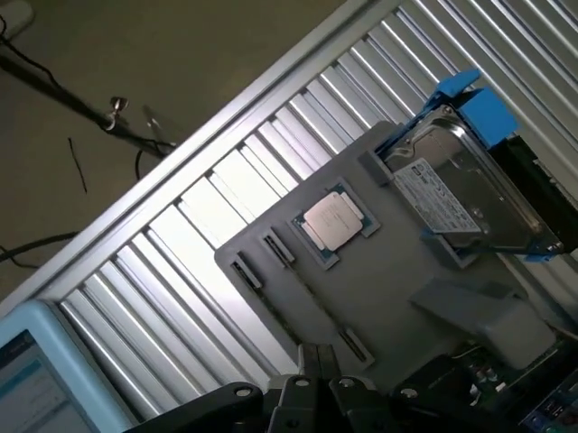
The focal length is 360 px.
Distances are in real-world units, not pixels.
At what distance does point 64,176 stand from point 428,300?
129.9 centimetres

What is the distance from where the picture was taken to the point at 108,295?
0.330 meters

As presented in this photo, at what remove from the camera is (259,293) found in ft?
1.053

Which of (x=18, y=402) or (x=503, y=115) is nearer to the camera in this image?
(x=503, y=115)

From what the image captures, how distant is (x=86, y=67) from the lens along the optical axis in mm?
1228

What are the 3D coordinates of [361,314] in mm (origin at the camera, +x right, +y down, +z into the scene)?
(67, 85, 323)

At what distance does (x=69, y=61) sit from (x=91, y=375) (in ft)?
4.298

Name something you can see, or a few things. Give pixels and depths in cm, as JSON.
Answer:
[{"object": "grey parts holder", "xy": [389, 270], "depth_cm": 32.5}, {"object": "CPU", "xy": [332, 218], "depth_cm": 31.3}, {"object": "ram", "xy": [312, 292], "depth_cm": 32.2}]

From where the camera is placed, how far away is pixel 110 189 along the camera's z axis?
1.204 metres

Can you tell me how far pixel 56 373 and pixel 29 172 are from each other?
1199 mm

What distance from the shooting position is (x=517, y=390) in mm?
321

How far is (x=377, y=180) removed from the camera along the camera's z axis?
322mm

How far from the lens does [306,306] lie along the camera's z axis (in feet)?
1.059

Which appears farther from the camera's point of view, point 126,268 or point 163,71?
point 163,71

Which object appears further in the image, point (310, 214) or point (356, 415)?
point (310, 214)

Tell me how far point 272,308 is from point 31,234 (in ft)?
4.061

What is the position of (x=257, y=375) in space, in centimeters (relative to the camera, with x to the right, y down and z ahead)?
(-2.8, 14.3, 32.7)

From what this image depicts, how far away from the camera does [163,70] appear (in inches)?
47.87
